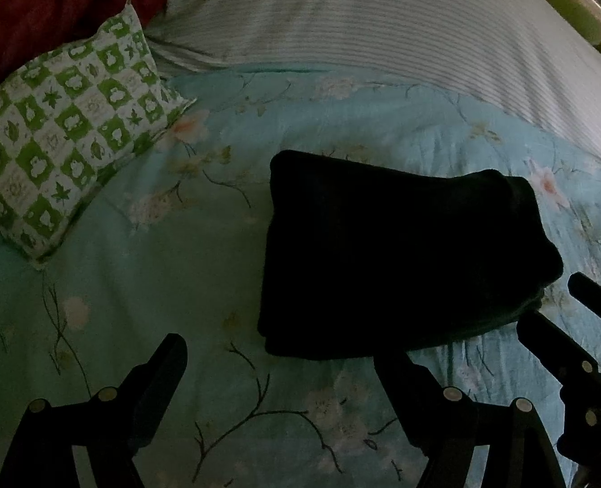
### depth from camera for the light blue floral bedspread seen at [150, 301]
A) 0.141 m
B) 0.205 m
B

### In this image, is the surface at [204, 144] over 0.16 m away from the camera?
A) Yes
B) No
A

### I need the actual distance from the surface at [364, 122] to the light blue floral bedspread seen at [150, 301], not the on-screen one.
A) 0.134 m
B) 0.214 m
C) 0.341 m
C

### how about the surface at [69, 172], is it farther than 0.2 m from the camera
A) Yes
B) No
A

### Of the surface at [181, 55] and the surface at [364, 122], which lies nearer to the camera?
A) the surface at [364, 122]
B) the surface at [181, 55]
A

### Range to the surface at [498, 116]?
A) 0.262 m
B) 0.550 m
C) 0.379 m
C

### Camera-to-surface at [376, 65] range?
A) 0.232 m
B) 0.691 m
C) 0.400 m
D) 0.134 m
C

